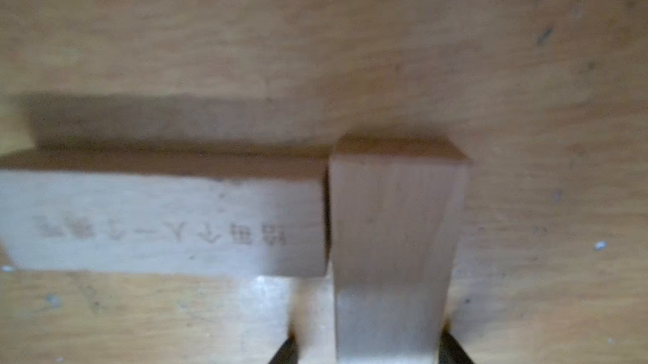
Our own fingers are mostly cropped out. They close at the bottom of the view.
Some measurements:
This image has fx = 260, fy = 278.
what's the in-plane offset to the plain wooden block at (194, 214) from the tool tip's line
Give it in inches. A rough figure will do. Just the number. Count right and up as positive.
[-1, 2]
